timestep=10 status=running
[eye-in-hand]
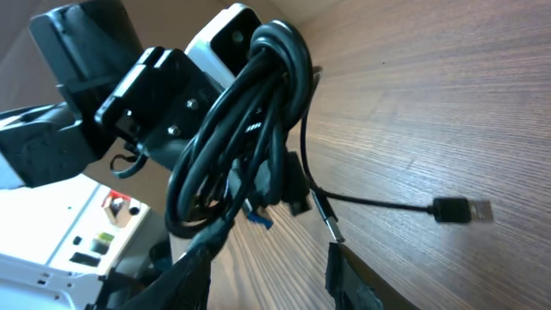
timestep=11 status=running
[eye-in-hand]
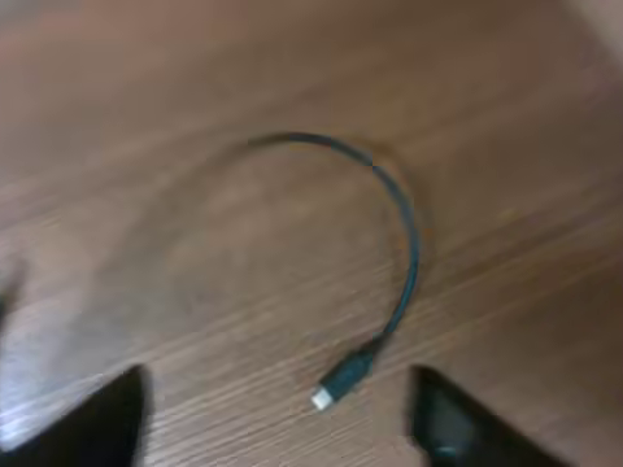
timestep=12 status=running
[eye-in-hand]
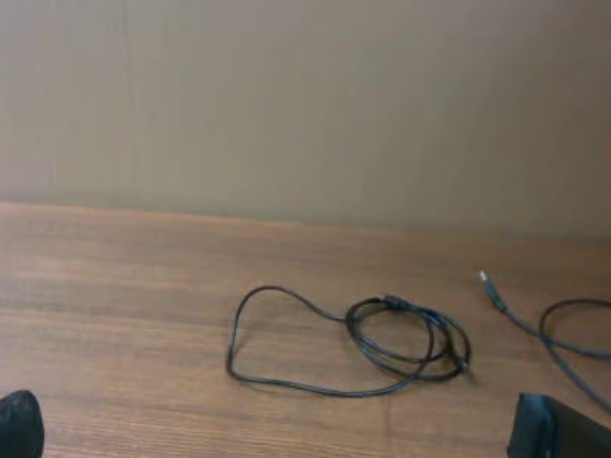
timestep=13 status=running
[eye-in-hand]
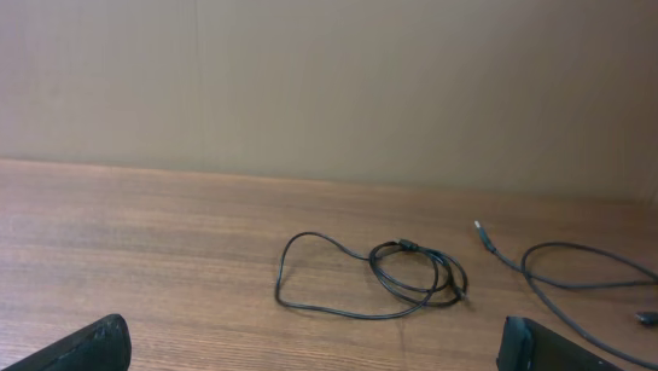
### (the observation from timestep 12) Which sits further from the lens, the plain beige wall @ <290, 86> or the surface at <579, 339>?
the plain beige wall @ <290, 86>

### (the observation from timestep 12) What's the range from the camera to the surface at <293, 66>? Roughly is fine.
about 58 centimetres

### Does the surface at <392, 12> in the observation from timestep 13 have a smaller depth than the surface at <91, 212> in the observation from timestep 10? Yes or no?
yes

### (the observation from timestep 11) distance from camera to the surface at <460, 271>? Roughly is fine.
about 22 centimetres

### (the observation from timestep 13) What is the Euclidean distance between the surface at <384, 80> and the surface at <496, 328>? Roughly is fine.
about 38 centimetres

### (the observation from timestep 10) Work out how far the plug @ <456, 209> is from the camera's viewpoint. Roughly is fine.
about 23 centimetres

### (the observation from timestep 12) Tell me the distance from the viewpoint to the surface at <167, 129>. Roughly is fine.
about 61 centimetres

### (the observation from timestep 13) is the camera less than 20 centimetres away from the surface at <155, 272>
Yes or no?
no

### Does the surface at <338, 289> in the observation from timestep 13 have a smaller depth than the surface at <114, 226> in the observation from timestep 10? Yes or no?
yes

